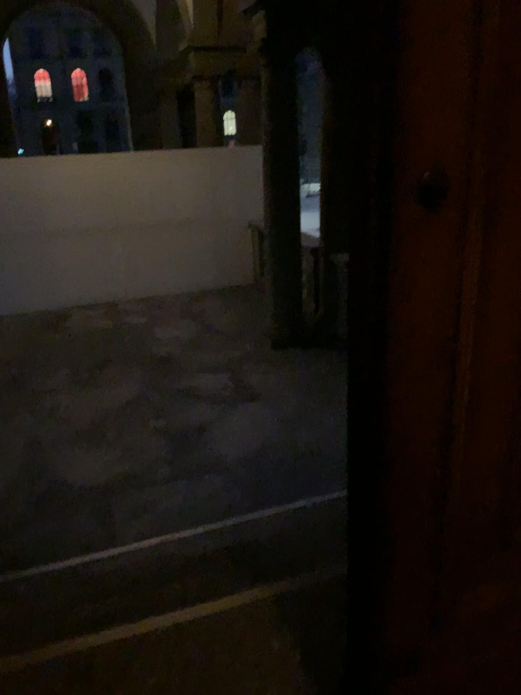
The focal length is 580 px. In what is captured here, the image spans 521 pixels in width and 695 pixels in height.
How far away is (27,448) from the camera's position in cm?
468

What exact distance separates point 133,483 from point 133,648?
7.73 ft

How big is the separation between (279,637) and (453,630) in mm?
636

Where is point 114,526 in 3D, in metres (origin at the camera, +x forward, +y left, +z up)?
(3.63, 0.91, -1.17)

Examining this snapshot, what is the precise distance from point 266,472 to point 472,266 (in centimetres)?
327

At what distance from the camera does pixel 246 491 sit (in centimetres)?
393

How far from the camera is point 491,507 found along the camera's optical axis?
1364 millimetres

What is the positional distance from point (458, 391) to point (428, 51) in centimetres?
64

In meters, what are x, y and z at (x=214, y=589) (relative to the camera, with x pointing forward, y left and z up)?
(2.18, 0.17, -0.94)

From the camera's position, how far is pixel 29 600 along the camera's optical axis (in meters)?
2.46

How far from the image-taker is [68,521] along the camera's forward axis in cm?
372

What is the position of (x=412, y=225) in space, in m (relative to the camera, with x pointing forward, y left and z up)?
(1.03, -0.27, 0.20)

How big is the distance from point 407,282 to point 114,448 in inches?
156

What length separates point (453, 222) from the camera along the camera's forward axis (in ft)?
3.49

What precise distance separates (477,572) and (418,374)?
60 centimetres

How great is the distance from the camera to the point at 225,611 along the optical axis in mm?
1978

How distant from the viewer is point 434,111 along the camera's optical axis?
98 cm

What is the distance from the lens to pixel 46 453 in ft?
15.0
